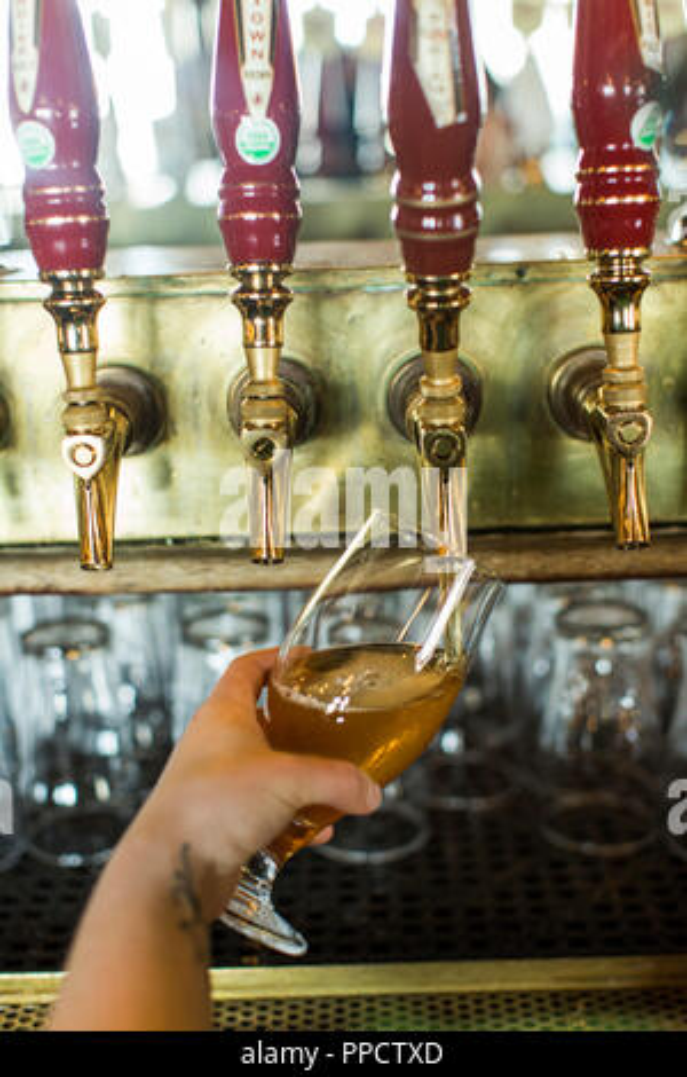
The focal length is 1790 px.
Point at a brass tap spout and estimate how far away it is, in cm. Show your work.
Location: (88, 415)
Endpoints: (72, 273), (104, 569)
Span in the image = √((104 - 72)² + (569 - 273)²) = 298 px
Actual span ≈ 12.3 cm
Distance = focal length × actual span / span in the image = 1790 × 12.3 / 298 = 73.9 cm
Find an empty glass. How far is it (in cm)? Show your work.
Location: (601, 734)
Endpoints: (596, 855), (603, 601)
Span in the image = √((603 - 596)² + (855 - 601)²) = 254 px
Actual span ≈ 15.8 cm
Distance = focal length × actual span / span in the image = 1790 × 15.8 / 254 = 111.3 cm
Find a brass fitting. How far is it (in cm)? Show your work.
Location: (264, 406)
Endpoints: (259, 266), (271, 562)
Span in the image = √((271 - 259)² + (562 - 266)²) = 296 px
Actual span ≈ 12.3 cm
Distance = focal length × actual span / span in the image = 1790 × 12.3 / 296 = 74.4 cm
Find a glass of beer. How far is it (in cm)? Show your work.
Location: (365, 684)
Endpoints: (246, 931), (429, 541)
Span in the image = √((429 - 246)² + (931 - 541)²) = 431 px
Actual span ≈ 17.7 cm
Distance = focal length × actual span / span in the image = 1790 × 17.7 / 431 = 73.5 cm
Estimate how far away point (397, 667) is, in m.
0.733
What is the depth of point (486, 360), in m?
0.817
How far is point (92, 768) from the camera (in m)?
1.110
